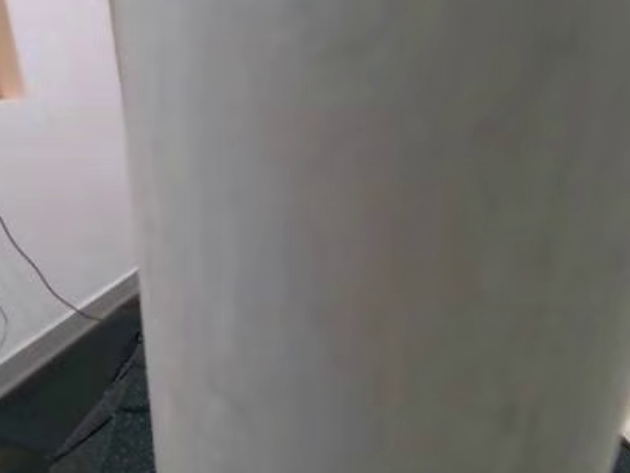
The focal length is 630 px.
Query: Depth reading at the spot at (629,294) (centimetres)? Leave out the unit.
Result: 5.6
Query: Give the depth of the spot at (441,170) relative to the camera. I need it in centimetres. Leave out the unit.
Result: 4.9
Query: From where this photo was taken, how far away is the leg at (420,240) (centimetres)? Leave out the unit.
Result: 5.0
